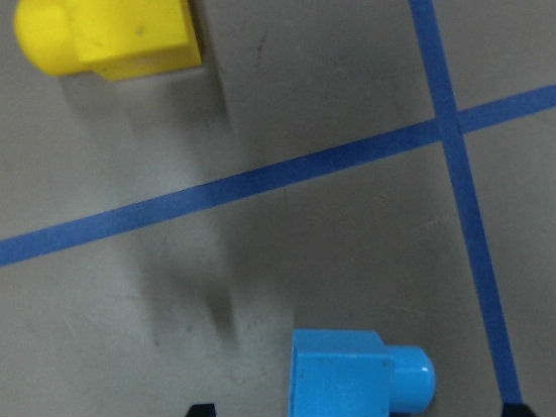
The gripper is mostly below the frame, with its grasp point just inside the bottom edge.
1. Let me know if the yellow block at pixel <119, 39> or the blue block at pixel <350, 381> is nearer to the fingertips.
blue block
